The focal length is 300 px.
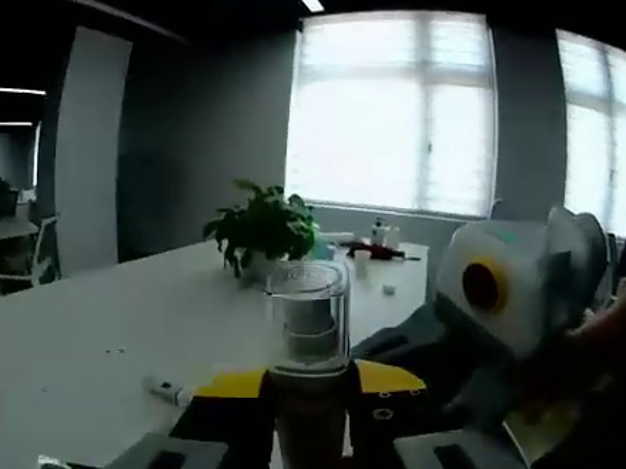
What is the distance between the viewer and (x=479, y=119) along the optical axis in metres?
2.013

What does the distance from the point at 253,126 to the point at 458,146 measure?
6.015 ft

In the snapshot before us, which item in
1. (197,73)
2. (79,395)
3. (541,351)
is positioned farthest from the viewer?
(197,73)

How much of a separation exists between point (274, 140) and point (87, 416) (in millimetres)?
2575

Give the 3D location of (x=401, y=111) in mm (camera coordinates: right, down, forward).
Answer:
(724, -994, 2243)

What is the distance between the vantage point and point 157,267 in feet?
3.684

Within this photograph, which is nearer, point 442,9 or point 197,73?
point 442,9

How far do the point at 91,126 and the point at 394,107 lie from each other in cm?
282.4

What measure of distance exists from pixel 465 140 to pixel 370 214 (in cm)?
100.7

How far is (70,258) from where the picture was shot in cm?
221.4

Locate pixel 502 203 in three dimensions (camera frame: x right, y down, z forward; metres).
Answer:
(1.476, -0.234, 2.006)

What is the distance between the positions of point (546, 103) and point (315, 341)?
273.1 centimetres

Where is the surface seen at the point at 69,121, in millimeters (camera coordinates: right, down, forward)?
(-2262, -1026, 1967)

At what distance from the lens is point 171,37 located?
2.504m

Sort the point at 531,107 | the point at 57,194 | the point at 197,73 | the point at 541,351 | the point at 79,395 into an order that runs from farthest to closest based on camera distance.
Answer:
the point at 197,73 > the point at 57,194 > the point at 531,107 > the point at 79,395 > the point at 541,351

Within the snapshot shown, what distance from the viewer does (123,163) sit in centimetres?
331.6

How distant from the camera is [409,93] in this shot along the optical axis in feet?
7.185

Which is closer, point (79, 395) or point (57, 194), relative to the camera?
point (79, 395)

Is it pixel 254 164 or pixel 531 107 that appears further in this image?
pixel 254 164

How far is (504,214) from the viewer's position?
201.0 cm

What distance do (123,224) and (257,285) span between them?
334.2 cm

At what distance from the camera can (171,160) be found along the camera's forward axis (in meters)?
3.039

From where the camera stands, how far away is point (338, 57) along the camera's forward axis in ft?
7.730
